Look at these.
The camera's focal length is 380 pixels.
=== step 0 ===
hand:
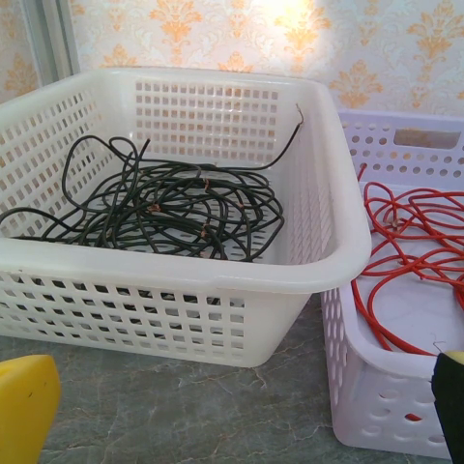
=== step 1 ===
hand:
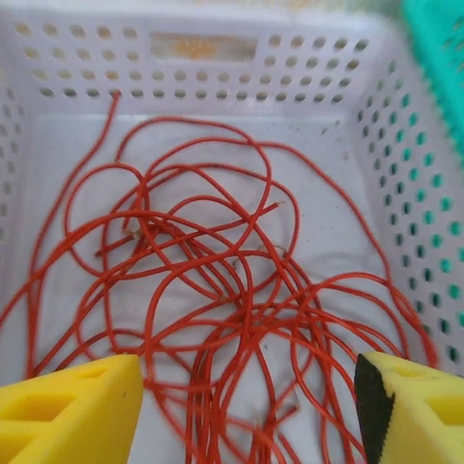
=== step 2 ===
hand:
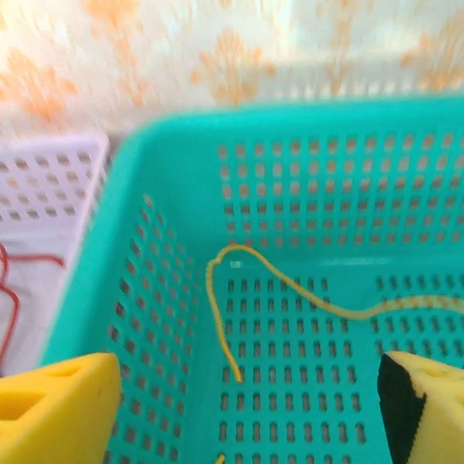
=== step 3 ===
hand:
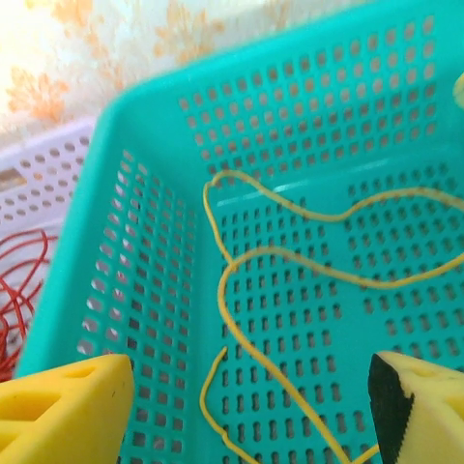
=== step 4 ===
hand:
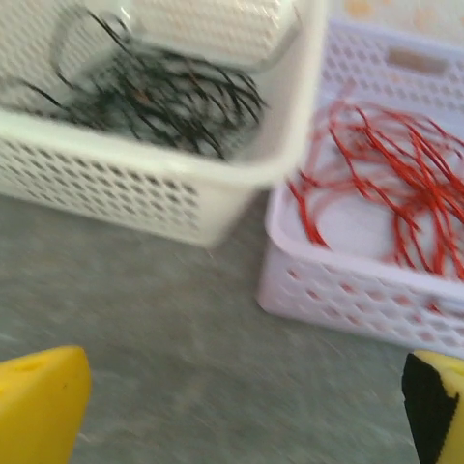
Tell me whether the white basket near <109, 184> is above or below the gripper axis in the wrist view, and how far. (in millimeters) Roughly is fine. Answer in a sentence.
In the end effector frame, the vertical misalignment between the approach axis and the white basket near <109, 184> is 4 millimeters up.
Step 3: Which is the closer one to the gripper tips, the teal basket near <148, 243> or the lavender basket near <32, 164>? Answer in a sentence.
From the fingertips, the nearer of the teal basket near <148, 243> and the lavender basket near <32, 164> is the teal basket.
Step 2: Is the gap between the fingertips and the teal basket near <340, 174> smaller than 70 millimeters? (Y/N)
N.
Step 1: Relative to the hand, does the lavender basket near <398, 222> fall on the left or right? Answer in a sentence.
In the photo, the lavender basket near <398, 222> is found to the right of the gripper.
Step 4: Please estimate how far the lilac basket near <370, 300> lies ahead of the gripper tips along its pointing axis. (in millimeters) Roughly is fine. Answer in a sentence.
The remaining forward travel before the fingers are even with the lilac basket near <370, 300> is 102 millimeters.
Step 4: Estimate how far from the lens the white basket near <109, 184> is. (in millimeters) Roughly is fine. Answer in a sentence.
Relative to the camera, the white basket near <109, 184> sits at a depth of 213 millimeters.
